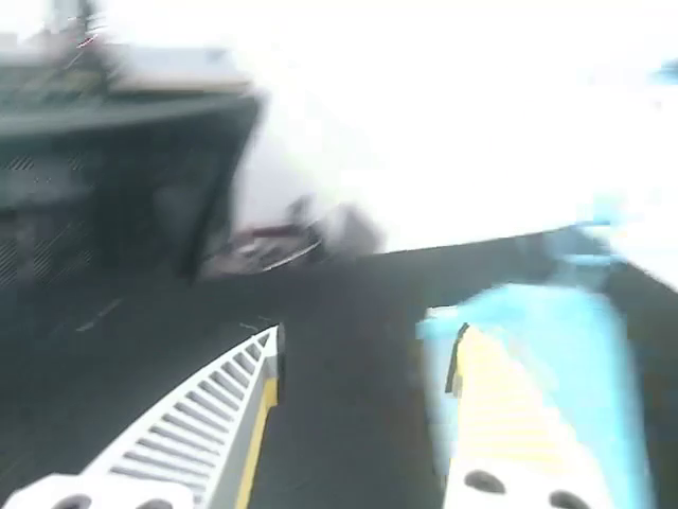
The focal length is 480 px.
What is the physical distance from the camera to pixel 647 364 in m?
0.54

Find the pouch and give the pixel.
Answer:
[593, 317]

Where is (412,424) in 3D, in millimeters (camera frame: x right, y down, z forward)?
(77, 160, 438)

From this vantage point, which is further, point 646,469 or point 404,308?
point 404,308

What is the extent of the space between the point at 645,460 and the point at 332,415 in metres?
0.28

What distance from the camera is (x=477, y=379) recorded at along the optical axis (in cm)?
10.1

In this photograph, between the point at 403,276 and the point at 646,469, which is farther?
the point at 403,276

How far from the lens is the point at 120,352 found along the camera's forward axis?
1.588ft

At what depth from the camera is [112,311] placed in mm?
539

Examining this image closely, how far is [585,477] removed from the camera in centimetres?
7.5

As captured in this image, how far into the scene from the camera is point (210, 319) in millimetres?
541

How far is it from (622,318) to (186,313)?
53.4 cm

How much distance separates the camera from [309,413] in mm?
438

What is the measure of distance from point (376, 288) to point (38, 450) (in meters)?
0.40

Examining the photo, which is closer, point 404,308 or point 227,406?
point 227,406

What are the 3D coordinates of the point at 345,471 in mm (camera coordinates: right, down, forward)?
(15, 180, 390)

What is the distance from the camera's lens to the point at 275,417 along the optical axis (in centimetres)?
43.0

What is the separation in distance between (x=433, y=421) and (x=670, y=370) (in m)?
0.29
